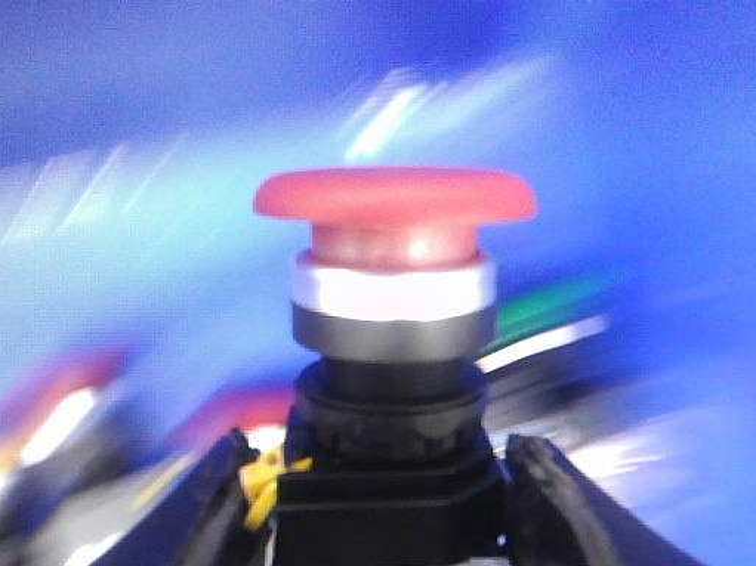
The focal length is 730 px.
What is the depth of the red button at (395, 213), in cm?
10.0
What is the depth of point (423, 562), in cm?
10.0
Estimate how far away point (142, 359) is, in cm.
25.1
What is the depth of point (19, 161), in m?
0.24
